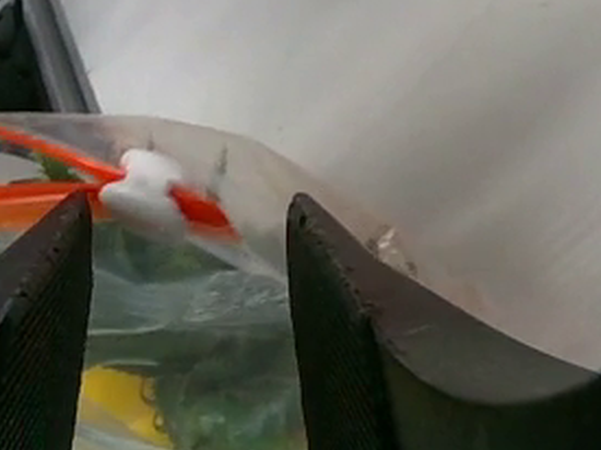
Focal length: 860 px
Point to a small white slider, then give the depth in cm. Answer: (x=145, y=186), 15.3 cm
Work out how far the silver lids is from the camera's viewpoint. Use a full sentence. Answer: The camera can't see the silver lids from here.
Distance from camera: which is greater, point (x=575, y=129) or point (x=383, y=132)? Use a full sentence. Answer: For point (x=575, y=129) versus point (x=383, y=132), the deeper object is point (x=383, y=132).
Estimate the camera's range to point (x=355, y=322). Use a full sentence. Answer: Point (x=355, y=322) has a depth from the camera of 9.5 cm.
